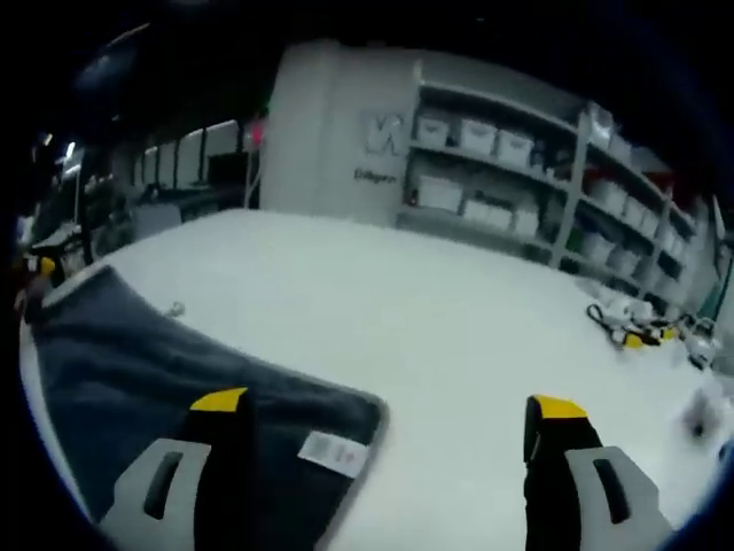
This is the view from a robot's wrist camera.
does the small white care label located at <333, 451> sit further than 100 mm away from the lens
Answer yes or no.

yes

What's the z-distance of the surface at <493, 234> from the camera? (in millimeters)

2363 mm

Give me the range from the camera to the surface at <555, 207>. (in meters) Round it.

2.09 m

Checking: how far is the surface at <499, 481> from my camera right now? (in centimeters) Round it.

15 cm

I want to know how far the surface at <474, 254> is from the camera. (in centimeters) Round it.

78 cm

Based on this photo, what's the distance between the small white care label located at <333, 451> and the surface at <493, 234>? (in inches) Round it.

103 in

